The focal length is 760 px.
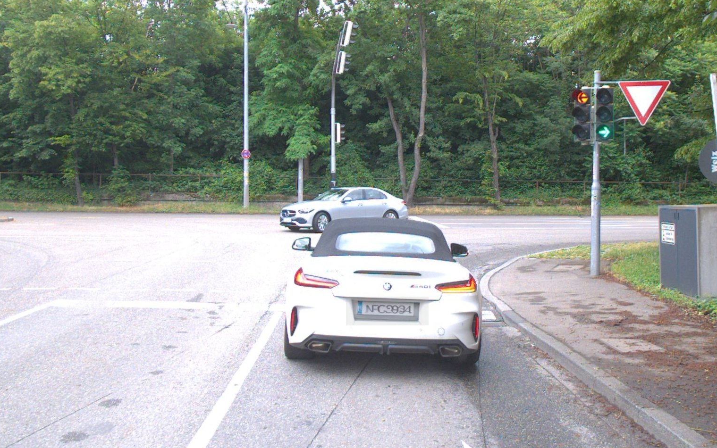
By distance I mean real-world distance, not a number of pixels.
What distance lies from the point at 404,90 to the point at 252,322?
31172mm

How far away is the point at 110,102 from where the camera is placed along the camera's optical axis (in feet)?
120

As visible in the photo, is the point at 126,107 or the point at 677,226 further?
the point at 126,107

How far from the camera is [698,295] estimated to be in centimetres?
1045

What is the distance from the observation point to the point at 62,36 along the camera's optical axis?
33.6 metres

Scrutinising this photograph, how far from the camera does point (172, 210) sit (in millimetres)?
37449

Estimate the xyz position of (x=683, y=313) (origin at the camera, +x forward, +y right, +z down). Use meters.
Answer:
(9.43, 4.04, 1.06)

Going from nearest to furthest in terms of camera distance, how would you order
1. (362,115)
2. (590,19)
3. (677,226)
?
1. (677,226)
2. (590,19)
3. (362,115)

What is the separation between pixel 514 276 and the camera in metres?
14.0

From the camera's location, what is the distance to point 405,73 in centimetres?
3916

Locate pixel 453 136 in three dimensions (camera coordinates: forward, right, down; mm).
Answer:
(43477, 5454, -4808)

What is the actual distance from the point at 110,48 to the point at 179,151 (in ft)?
19.0

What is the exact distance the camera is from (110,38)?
3687cm

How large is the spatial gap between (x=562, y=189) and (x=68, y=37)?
25683mm

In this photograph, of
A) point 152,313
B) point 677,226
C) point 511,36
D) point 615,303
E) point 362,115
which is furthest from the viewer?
point 362,115

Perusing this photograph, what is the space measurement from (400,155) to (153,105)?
12.5m

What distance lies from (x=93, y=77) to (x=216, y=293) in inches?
1188

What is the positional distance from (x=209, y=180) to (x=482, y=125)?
1428 cm

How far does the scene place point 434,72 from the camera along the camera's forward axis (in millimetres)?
39048

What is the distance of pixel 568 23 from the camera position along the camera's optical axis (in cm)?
1715

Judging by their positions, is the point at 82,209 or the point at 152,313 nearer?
the point at 152,313

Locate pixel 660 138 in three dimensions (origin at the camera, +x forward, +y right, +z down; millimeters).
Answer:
(39564, 15861, -4261)

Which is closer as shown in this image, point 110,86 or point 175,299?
point 175,299
